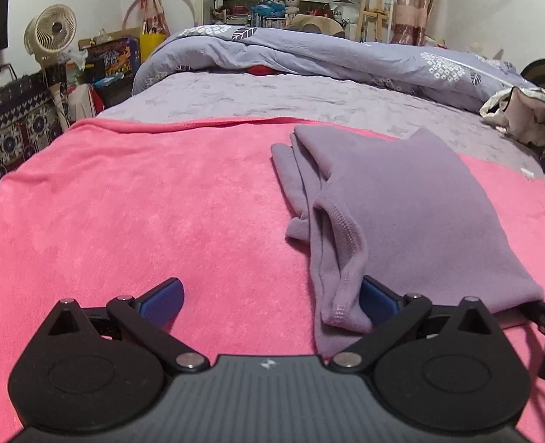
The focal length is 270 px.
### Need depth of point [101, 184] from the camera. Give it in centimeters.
22.8 centimeters

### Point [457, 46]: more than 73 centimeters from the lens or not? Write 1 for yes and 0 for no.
1

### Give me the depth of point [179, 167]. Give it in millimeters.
261 millimeters

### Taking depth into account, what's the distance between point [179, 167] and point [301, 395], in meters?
0.253 meters

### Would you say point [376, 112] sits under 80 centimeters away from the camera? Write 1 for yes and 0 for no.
1

